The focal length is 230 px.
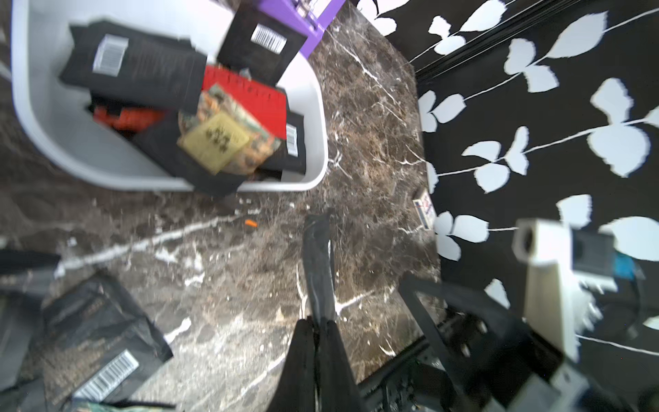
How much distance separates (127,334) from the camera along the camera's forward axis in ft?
0.610

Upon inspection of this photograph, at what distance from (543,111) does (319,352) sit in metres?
0.773

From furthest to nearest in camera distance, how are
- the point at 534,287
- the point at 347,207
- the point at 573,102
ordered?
1. the point at 573,102
2. the point at 347,207
3. the point at 534,287

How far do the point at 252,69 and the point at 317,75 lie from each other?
0.498 ft

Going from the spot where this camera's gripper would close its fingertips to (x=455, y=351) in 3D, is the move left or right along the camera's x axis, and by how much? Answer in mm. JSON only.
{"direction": "right", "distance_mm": 101}

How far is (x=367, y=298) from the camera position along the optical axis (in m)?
0.408

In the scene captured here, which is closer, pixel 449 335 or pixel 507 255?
pixel 449 335

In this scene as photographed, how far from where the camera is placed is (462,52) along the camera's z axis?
2.254 ft

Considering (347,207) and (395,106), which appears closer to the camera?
(347,207)

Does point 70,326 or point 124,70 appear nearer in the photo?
point 70,326

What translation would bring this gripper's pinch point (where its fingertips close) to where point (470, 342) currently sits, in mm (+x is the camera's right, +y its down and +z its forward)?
(109, 48, 75)

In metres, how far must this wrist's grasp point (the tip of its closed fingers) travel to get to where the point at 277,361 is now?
0.227

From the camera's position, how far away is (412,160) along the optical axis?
2.034 feet

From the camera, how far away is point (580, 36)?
0.526 meters

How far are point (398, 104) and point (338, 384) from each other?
652 mm

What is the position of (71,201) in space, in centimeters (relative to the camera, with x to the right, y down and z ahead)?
(-19.5, 0.1, 17.8)

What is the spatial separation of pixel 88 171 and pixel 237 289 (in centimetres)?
16.5

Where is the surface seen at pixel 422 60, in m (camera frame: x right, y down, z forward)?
(0.312, -0.409, 0.724)

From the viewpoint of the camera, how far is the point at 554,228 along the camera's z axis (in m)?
0.163

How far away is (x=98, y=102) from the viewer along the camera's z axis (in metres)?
0.177

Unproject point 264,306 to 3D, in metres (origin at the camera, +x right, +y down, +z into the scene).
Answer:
(-0.070, 0.118, 0.273)

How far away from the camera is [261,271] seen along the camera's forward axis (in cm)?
27.7

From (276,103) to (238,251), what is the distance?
0.532 feet

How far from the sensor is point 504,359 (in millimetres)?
160

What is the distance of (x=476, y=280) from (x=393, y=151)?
16.76 inches

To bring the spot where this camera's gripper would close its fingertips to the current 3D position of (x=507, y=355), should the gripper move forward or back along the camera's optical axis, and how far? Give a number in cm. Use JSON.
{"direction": "forward", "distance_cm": 6.5}

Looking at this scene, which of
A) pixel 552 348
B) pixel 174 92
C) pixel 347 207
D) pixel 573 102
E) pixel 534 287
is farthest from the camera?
pixel 573 102
